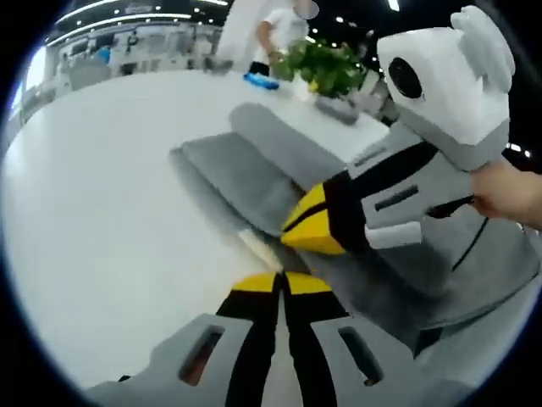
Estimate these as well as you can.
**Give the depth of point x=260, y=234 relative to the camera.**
13.6 centimetres.

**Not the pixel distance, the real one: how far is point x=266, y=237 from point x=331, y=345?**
9.6 centimetres.

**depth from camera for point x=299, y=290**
8.6 centimetres.

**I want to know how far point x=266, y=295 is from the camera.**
8.2 centimetres.

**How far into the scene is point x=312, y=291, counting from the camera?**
8.5 centimetres.

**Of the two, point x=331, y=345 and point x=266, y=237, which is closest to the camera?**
Point x=331, y=345.

